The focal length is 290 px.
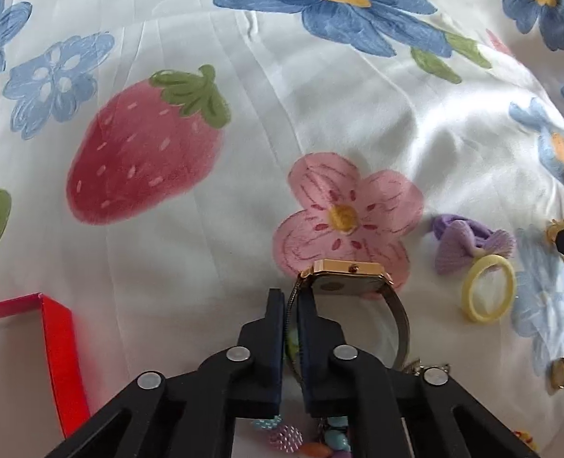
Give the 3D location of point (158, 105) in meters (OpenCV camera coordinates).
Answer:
(-0.075, -0.073, 0.154)

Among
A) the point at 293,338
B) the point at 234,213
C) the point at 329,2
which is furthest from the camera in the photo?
the point at 329,2

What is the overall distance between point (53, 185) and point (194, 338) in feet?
0.420

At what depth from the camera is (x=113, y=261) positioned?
12.1cm

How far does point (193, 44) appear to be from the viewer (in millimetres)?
176

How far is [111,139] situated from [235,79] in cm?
8.4

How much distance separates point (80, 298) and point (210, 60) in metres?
0.163

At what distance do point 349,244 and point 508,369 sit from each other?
4.25 inches

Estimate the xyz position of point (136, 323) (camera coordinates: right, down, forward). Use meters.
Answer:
(-0.062, 0.040, 0.109)

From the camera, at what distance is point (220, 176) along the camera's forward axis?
138 mm

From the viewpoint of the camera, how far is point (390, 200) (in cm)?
13.6

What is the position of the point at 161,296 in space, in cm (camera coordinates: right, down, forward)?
(-5.1, 2.9, 11.5)

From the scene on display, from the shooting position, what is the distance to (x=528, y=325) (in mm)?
111

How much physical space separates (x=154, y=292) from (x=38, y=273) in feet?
0.256

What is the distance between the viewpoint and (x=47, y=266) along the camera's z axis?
11.9 centimetres

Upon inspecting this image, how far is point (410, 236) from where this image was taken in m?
0.129

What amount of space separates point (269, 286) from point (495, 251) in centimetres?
10.8

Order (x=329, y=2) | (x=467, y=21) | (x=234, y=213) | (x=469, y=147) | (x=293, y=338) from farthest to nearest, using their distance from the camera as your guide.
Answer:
(x=467, y=21), (x=329, y=2), (x=469, y=147), (x=234, y=213), (x=293, y=338)

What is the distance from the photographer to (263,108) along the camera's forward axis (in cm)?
15.4

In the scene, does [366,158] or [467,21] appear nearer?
[366,158]

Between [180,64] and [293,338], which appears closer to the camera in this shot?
[293,338]

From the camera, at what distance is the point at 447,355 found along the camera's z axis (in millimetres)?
106

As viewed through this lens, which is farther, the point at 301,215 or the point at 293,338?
the point at 301,215
